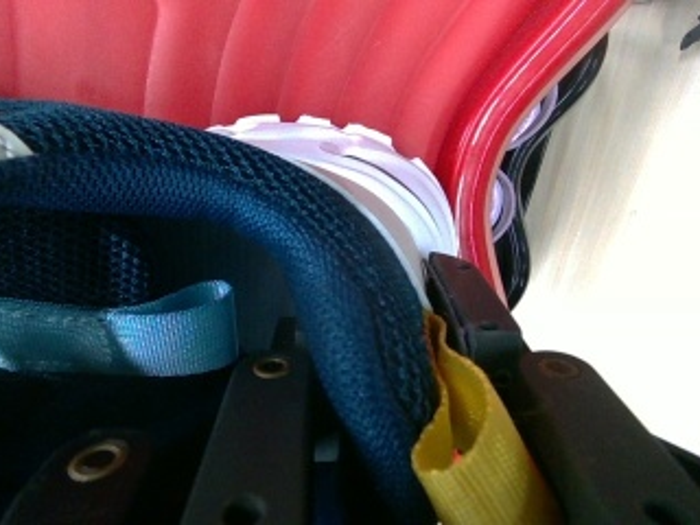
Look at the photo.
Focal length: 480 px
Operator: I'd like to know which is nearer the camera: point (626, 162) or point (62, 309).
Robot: Point (62, 309).
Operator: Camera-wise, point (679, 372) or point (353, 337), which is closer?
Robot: Point (353, 337).
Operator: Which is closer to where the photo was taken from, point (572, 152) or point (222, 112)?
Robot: Point (222, 112).
